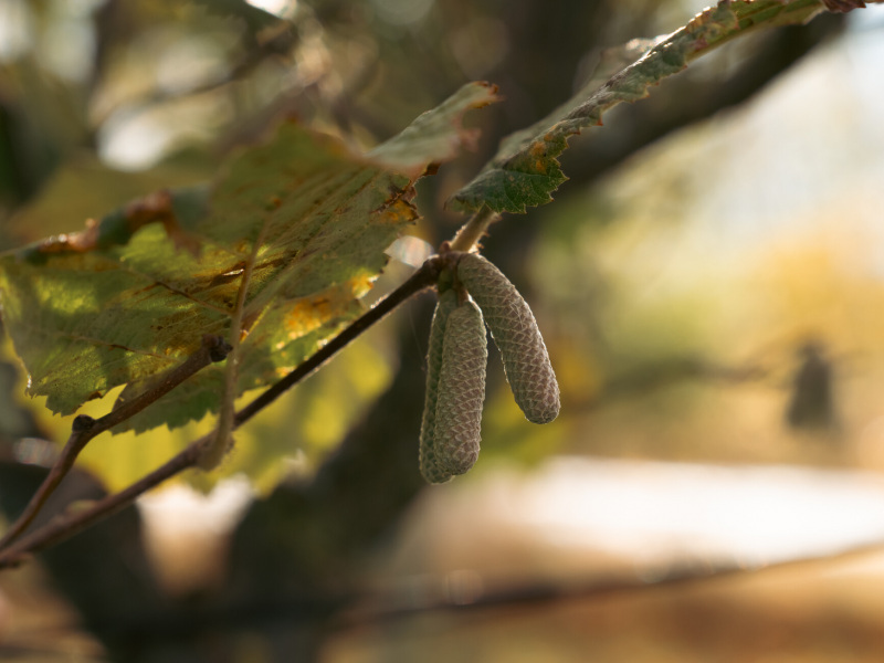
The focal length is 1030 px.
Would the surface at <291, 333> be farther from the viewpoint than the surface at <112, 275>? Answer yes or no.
yes
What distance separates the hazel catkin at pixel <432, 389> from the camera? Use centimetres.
11.5 cm
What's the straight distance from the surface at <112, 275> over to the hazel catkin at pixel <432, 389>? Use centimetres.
3.6 cm
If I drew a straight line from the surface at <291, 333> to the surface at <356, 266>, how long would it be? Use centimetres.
1.2 cm
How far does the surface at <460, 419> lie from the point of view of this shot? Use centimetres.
10.7 cm
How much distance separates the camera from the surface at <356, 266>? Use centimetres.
11.8 cm
